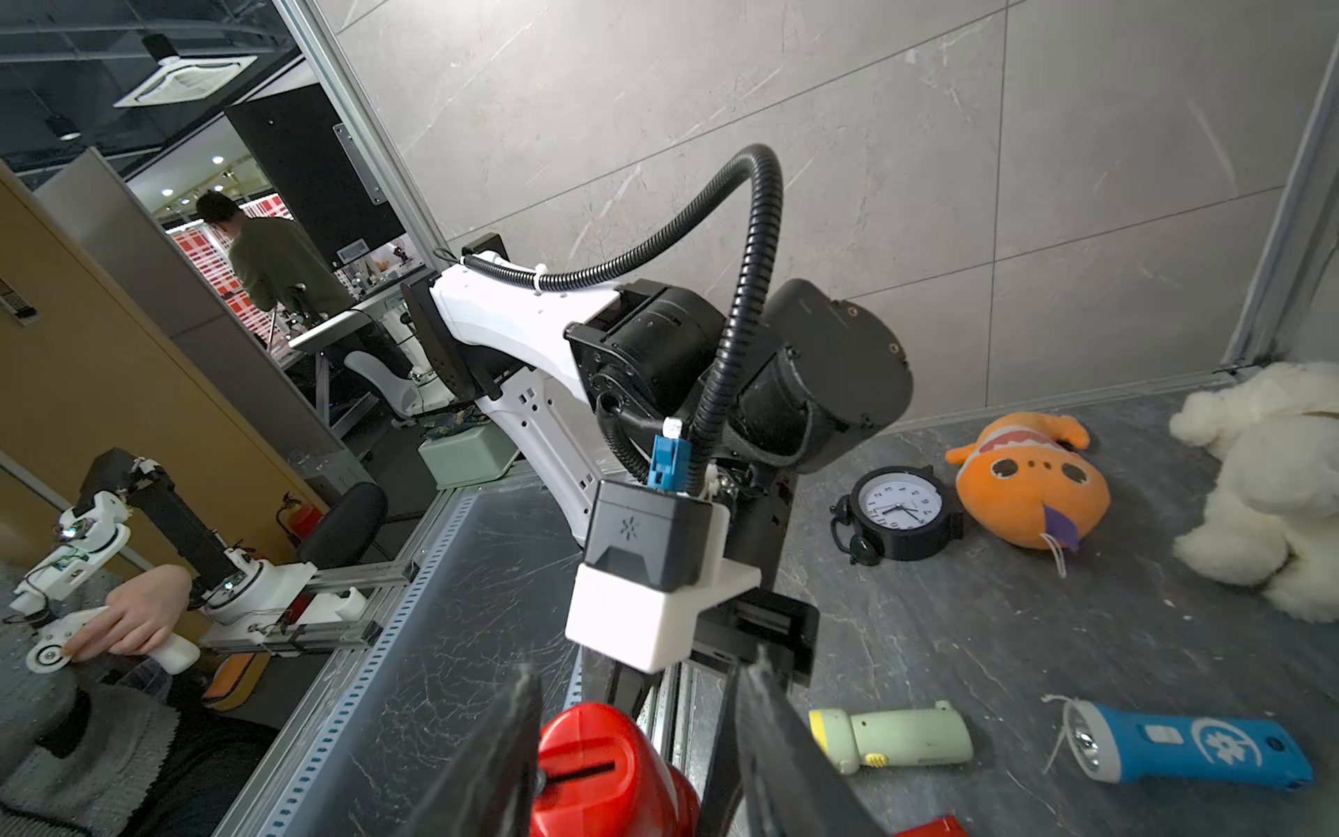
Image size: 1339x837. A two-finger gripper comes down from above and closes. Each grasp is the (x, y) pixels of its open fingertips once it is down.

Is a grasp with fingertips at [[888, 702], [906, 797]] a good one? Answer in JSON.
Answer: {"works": true}

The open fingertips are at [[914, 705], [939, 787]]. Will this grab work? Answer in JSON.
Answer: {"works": true}

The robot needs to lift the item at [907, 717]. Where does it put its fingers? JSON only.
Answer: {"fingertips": [[893, 794], [896, 704]]}

